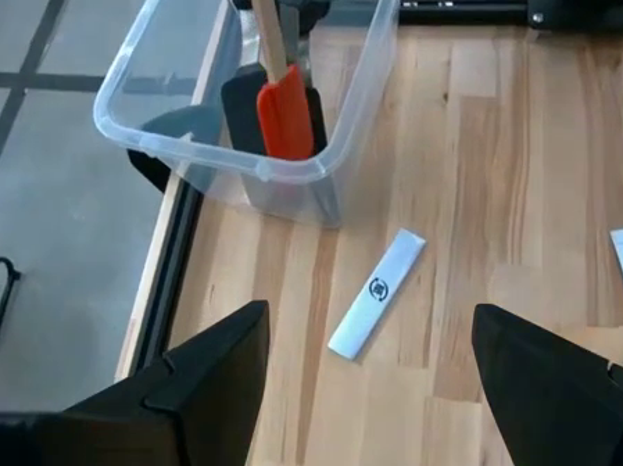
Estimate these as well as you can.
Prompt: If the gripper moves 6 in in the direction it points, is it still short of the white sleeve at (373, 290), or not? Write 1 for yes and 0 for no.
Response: 1

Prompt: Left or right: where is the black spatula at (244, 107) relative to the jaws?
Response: Left.

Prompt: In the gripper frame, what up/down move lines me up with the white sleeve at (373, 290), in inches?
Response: 4.2 in down.

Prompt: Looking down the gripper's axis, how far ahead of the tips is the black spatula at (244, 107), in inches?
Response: About 11.3 in.

